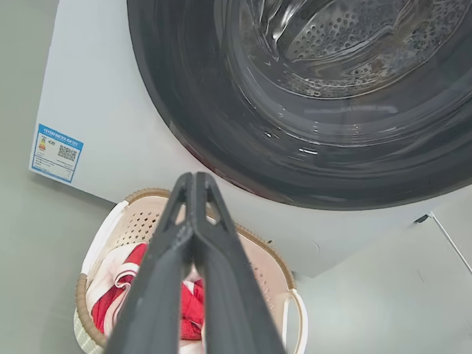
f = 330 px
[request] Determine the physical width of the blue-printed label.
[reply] Approx. 70 millimeters
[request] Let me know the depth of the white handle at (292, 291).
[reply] Approx. 489 millimeters
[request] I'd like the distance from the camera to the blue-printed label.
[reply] Approx. 523 millimeters
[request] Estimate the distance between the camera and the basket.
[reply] Approx. 499 millimeters
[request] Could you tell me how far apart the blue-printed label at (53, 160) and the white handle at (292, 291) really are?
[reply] Approx. 428 millimeters
